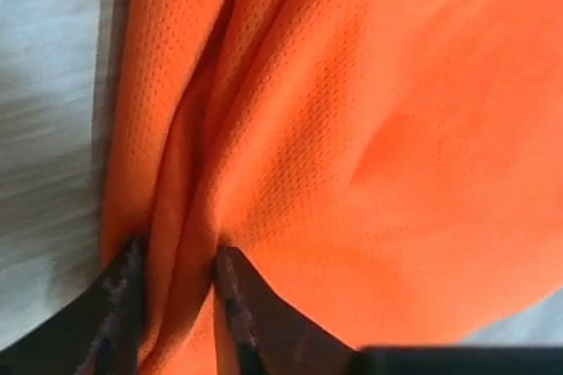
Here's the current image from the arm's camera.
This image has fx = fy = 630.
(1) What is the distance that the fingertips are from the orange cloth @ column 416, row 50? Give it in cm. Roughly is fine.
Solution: 8 centimetres away.
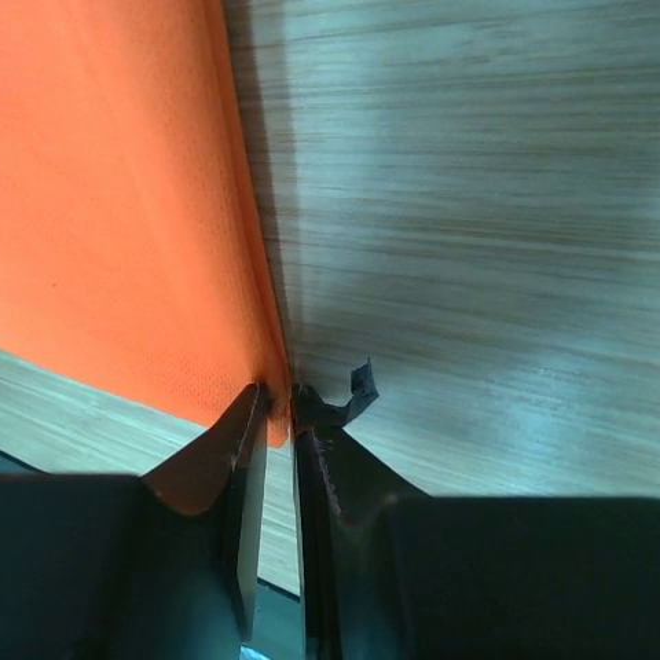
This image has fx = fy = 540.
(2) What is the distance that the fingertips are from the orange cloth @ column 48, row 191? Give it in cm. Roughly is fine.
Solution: 8 centimetres away.
